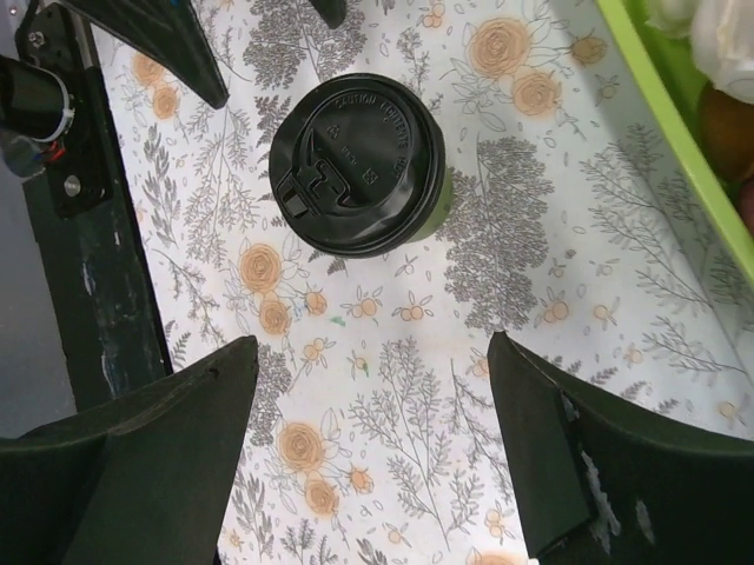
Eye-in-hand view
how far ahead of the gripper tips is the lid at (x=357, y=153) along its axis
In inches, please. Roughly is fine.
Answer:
About 4 inches.
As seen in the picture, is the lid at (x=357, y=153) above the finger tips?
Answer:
Yes.
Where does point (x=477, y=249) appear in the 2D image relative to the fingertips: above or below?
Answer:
Above.
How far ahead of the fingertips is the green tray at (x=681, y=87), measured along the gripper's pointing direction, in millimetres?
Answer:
About 164 millimetres.
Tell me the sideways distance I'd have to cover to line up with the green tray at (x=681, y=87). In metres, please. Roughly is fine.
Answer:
Right: 0.17 metres.
